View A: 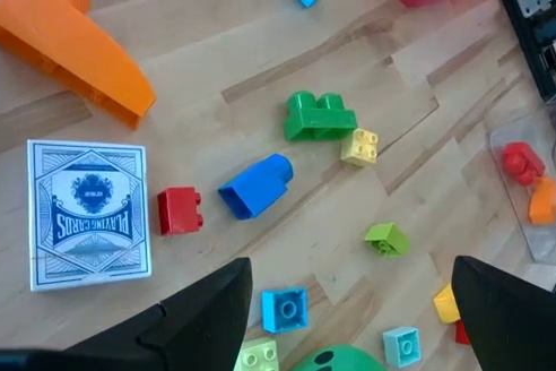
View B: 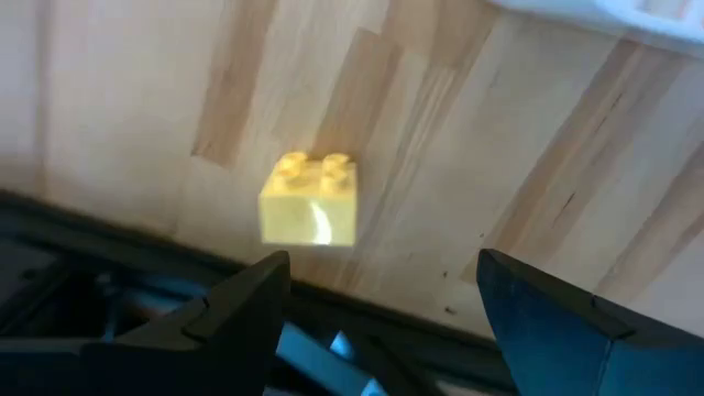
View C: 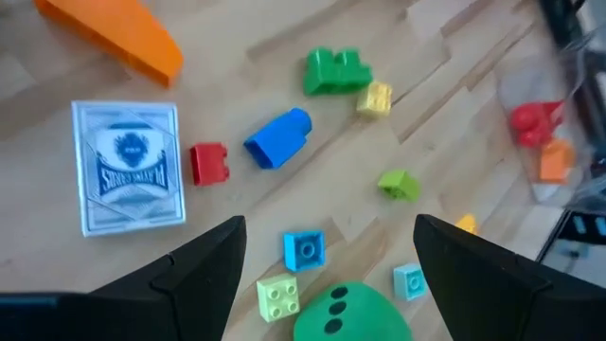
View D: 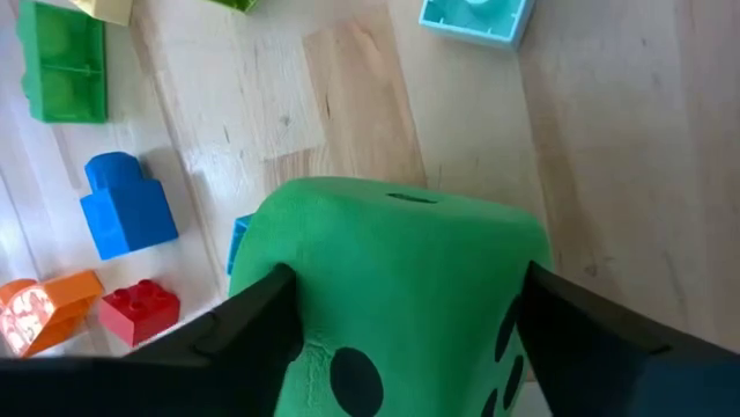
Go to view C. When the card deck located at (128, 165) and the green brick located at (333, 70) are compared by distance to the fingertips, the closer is the card deck.
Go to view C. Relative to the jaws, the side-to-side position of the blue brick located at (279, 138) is 3.2 centimeters to the left.
